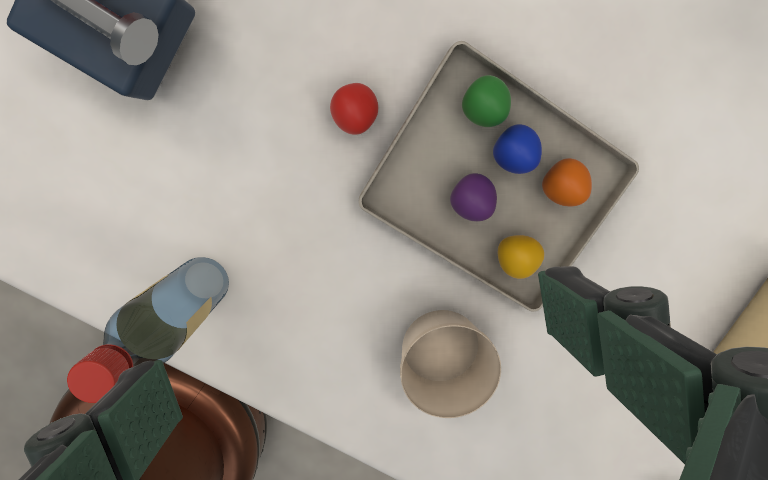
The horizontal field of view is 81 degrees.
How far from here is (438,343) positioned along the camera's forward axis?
1.616 feet

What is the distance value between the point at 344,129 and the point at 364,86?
4.2cm

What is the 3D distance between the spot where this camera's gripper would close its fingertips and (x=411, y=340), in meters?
0.284

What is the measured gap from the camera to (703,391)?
0.099 meters

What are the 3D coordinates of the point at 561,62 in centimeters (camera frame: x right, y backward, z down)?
(17.1, -43.8, -17.1)

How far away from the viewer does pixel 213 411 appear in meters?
1.095

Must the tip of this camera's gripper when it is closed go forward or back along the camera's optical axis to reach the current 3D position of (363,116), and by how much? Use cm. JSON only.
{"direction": "forward", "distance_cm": 23.5}

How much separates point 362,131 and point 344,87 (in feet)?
0.134

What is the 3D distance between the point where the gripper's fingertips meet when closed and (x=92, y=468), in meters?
0.084

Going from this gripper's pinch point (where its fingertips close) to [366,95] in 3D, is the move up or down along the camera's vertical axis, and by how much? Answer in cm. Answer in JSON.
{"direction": "up", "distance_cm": 16.7}

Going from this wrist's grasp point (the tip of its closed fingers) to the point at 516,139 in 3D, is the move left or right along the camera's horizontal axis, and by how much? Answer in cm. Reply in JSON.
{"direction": "right", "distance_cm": 12.9}

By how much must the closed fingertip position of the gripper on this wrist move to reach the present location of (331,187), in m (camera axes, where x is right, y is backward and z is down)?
(-0.043, -0.287, -0.091)

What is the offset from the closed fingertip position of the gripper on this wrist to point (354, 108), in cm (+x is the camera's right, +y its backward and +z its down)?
(-1.6, -23.0, -15.3)

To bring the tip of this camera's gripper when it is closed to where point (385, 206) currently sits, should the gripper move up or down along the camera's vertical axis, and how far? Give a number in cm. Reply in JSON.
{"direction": "up", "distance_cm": 7.2}

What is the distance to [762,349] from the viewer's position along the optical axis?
91 millimetres

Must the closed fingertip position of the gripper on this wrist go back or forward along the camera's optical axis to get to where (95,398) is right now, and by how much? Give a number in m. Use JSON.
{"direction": "forward", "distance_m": 0.107}

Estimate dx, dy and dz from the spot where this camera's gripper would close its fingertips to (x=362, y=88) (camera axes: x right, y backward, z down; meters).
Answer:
(-0.009, -0.238, -0.173)

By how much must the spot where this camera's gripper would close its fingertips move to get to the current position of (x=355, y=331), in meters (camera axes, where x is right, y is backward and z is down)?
(-0.021, -0.321, 0.060)

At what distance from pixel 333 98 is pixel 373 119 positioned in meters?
0.040

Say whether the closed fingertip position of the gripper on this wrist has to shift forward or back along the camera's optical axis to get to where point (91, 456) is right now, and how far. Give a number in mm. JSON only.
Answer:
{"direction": "back", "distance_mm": 45}
